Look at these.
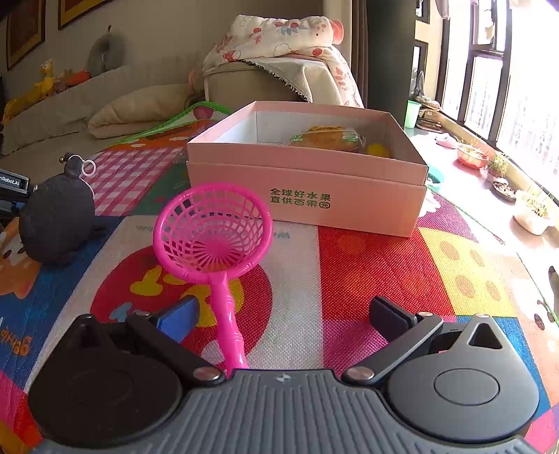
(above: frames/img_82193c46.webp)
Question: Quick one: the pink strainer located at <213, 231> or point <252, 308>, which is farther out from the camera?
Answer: The pink strainer located at <213, 231>

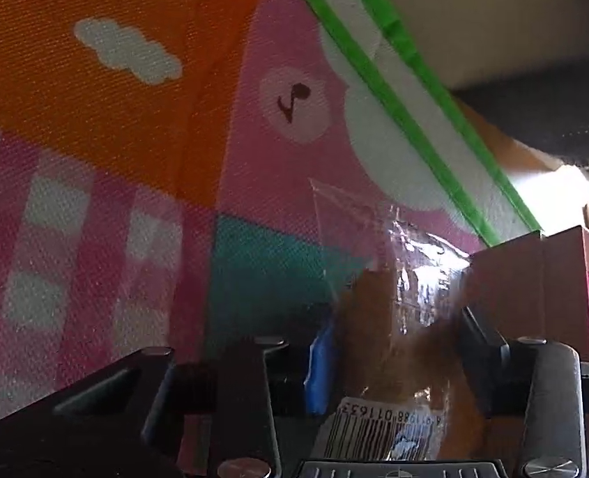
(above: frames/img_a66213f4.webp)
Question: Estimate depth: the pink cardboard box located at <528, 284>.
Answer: Around 0.171m

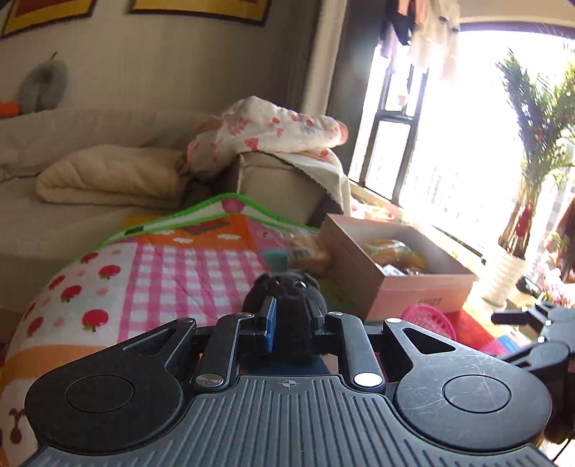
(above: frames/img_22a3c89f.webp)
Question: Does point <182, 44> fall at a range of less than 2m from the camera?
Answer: Yes

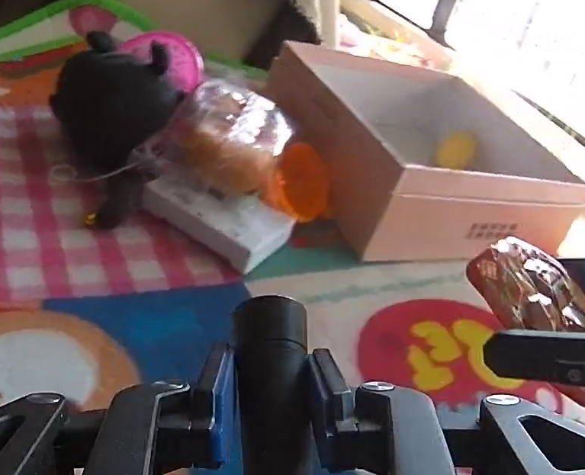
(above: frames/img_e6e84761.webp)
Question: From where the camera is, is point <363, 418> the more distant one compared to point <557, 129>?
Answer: No

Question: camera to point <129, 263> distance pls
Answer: Around 0.280m

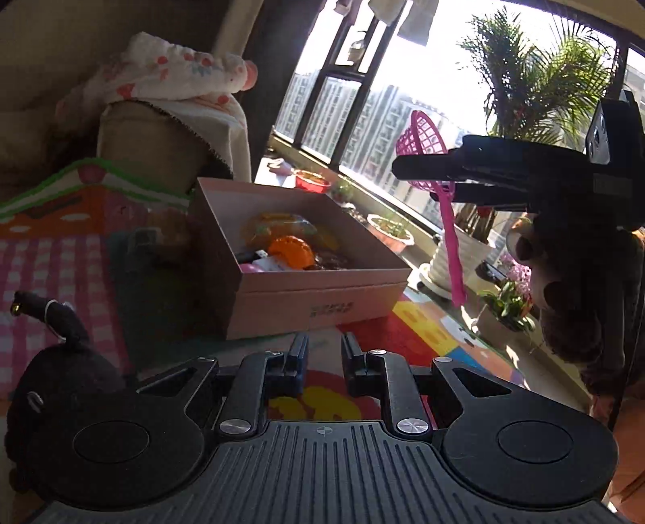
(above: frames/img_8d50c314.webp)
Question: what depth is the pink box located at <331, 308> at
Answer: Around 0.272m

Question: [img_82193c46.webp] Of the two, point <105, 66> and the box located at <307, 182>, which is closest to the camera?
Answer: The box located at <307, 182>

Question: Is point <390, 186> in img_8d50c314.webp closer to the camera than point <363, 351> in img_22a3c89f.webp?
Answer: No

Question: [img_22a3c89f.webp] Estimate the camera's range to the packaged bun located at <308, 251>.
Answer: Around 0.376m

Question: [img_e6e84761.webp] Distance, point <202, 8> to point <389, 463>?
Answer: Around 0.520m

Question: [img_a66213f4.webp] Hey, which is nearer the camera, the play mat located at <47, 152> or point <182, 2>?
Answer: The play mat located at <47, 152>

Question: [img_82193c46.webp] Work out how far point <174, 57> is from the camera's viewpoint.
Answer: Around 0.877m

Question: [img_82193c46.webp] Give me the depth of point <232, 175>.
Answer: Around 0.200m

